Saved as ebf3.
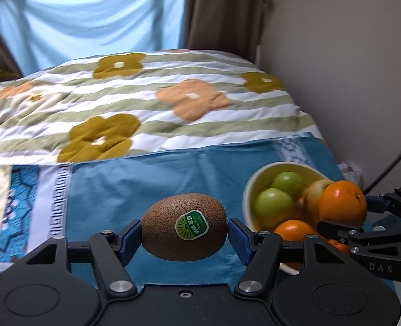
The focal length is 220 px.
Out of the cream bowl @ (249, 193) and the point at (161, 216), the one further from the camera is the cream bowl @ (249, 193).
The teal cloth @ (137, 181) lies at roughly 13.5 inches from the camera.
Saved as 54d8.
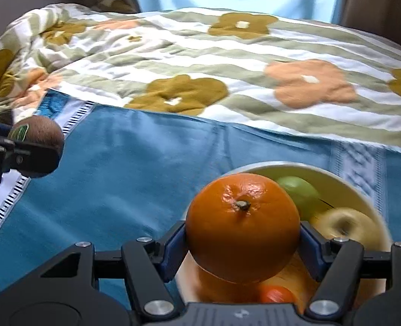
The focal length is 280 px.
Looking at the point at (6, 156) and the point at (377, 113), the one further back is the point at (377, 113).
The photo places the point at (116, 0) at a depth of 60.3 inches.
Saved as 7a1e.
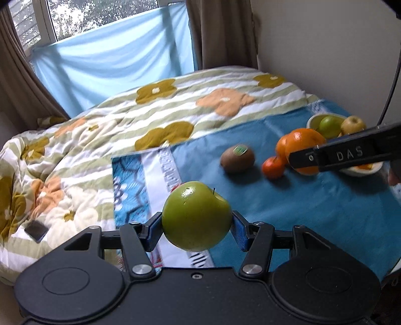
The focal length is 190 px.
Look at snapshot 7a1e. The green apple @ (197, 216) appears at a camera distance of 4.6 inches.
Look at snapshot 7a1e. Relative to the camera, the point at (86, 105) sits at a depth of 52.6 inches.
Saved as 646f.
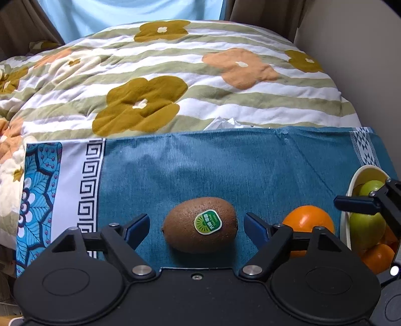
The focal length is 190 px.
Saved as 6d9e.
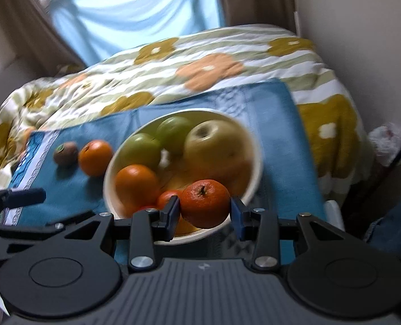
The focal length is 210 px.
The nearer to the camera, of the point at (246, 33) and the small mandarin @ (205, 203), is the small mandarin @ (205, 203).
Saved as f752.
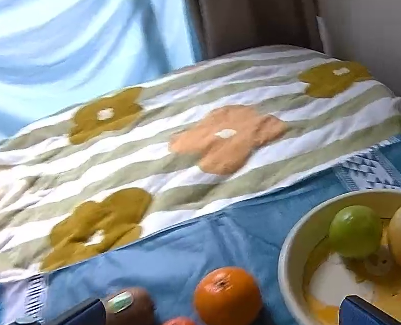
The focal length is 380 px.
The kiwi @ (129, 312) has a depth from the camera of 13.2 inches.
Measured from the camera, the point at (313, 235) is 14.7 inches away.
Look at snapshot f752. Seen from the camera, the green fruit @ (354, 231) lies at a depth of 13.1 inches.
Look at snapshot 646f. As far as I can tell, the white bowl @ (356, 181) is 7.0 inches from the camera.
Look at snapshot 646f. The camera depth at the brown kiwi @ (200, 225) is 5.7 inches.
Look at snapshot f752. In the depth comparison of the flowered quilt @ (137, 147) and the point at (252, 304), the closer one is the point at (252, 304).
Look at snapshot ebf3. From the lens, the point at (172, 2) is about 47.0 inches away.
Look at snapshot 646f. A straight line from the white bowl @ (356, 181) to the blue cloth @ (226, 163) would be 7.0 inches long.
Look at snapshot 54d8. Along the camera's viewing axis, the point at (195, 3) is 58.8 inches out.
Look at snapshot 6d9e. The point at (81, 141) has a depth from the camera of 15.8 inches.
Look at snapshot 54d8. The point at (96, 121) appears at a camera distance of 17.4 inches.
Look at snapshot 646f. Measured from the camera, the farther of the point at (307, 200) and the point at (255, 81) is the point at (255, 81).
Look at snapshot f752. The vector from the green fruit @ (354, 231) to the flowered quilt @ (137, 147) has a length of 30.5 inches.
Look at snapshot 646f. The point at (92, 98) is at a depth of 20.6 inches.
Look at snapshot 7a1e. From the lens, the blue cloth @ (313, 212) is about 9.8 inches away.
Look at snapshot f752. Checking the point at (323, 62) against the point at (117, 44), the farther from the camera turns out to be the point at (117, 44).
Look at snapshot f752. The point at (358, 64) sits 44.8 inches from the camera.
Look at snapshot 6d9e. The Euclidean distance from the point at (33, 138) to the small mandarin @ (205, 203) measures 23.5 inches.
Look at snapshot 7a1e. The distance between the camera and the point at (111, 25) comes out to 39.1 inches.
